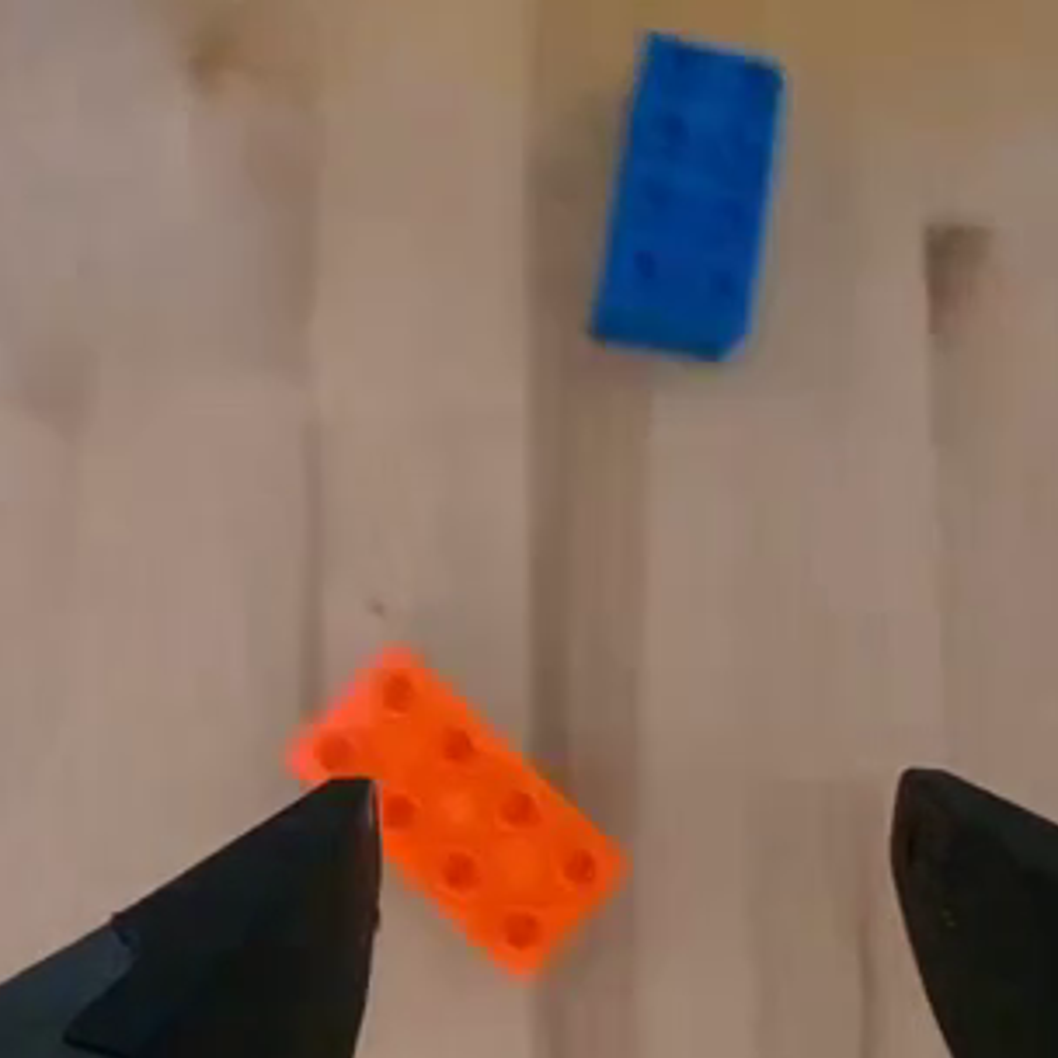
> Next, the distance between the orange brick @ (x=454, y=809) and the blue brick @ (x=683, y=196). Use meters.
0.13 m
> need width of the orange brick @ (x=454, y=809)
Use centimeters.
3 cm
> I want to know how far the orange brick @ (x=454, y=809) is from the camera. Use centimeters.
21 cm
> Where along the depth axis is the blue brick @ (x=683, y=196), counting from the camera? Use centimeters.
23 cm
